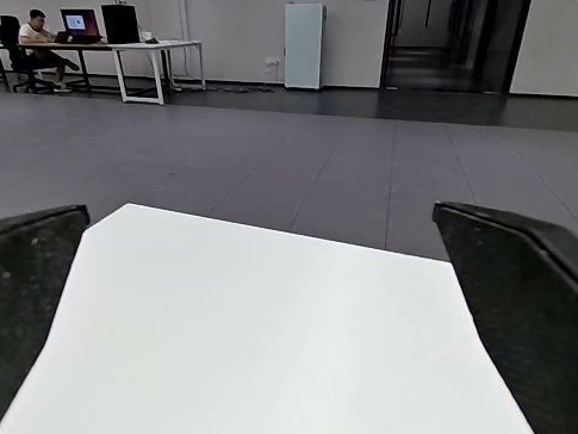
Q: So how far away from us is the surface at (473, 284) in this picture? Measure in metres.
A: Approximately 0.083 meters
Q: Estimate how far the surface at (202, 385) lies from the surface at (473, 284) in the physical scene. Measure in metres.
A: Approximately 0.287 meters
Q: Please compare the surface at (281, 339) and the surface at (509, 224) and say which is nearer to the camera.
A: The surface at (509, 224)
